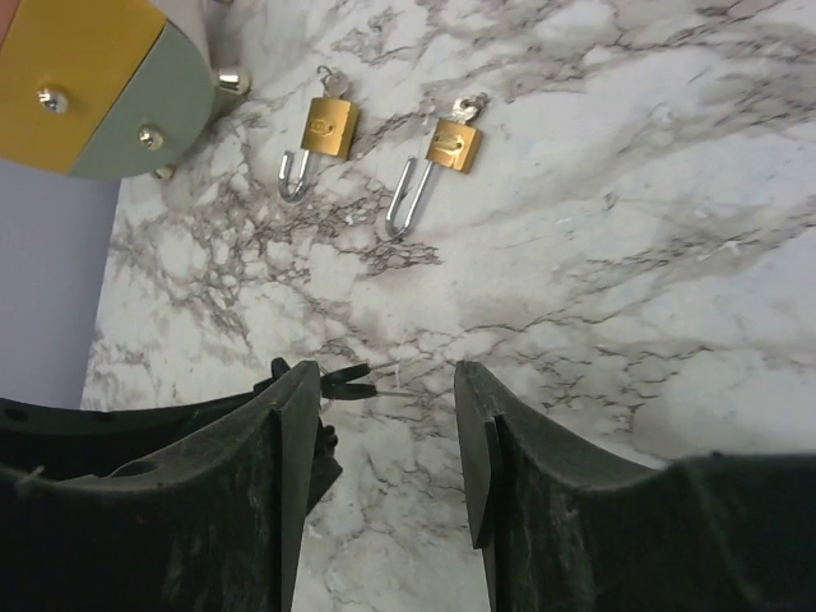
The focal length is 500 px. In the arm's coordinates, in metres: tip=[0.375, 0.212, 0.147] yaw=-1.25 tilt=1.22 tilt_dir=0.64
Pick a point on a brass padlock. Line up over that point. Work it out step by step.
Brass padlock: pixel (454, 143)
Spot straight below the gripper: (565, 387)
Offset right in the image: about -0.047 m
Offset up in the image: about 0.143 m
Image right, in the arm's axes = (cos(yaw), sin(yaw)) = (cos(-1.25), sin(-1.25)) = (0.315, -0.949)
Image up, in the arm's axes = (-sin(yaw), cos(yaw)) = (0.949, 0.315)
Move = offset right * image right + offset up * image up = -0.047 * (0.315, -0.949) + 0.143 * (0.949, 0.315) = (0.121, 0.090) m
Target = tip + move = (0.375, 0.212) + (0.121, 0.090) = (0.496, 0.302) m
Length of the move = sqrt(0.121^2 + 0.090^2) = 0.151 m
Lined up before moving (within 0.02 m)? 0.151 >= 0.02, so no
